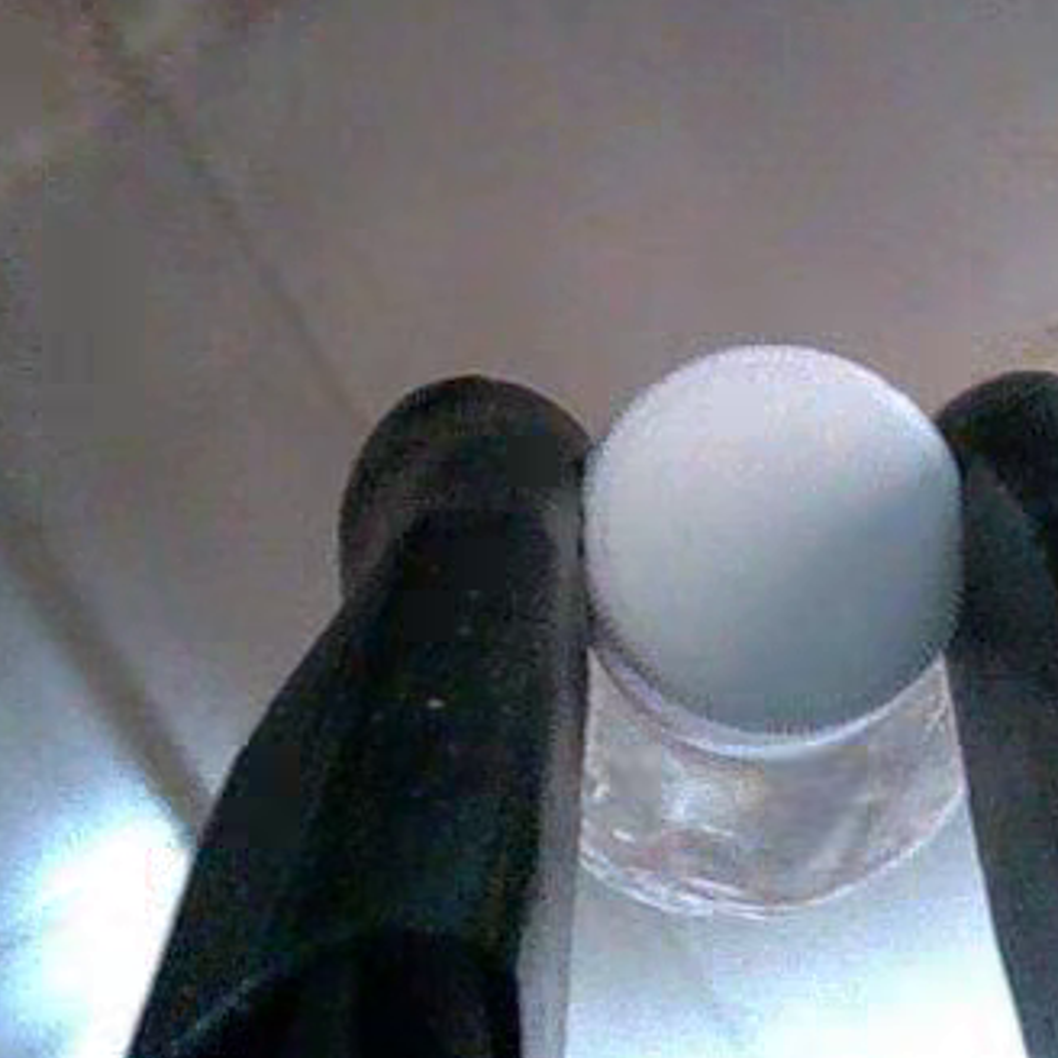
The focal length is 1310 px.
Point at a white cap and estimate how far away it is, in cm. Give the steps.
Position in the image: (772, 498)
Opposite edges: (772, 346), (772, 730)
Size in the image = 730 - 346 = 384 px
Real size ≈ 2.7 cm
Depth = focal length · real size / size in the image = 1310 · 2.7 / 384 = 9.2 cm
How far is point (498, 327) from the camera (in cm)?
70.8
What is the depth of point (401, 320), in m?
0.719
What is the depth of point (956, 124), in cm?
64.1
